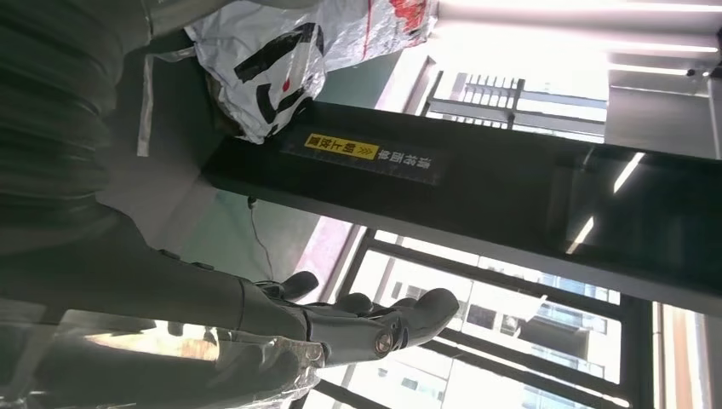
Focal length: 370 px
whats closer to the camera the point at (497, 225) or the point at (455, 36)
Answer in a sentence.
In this photo, of the point at (497, 225) and the point at (455, 36), the one closer to the camera is the point at (497, 225).
the depth at the point at (603, 313)? Answer in a sentence.
The range from the camera to the point at (603, 313) is 94.4 in.
Is the point at (665, 248) more than 6 in from where the picture was taken?
Yes
Which is more close to camera, the point at (565, 125) or the point at (676, 204)? Answer in a sentence.
Of the two, the point at (565, 125) and the point at (676, 204), the one nearest the camera is the point at (676, 204).
camera to the point at (461, 213) distance pls
Answer in a sentence.
The distance between the lens and the point at (461, 213) is 15.0 in.
how far is the point at (455, 36) from the point at (497, 225) in real life
Answer in a sentence.
The distance separating the point at (497, 225) and the point at (455, 36) is roughly 137.5 in.
Measure how far the point at (603, 313) and the point at (461, 213) are from each other. Answer in a sentence.
The 3D distance between the point at (603, 313) and the point at (461, 213) comes to 102.6 in.
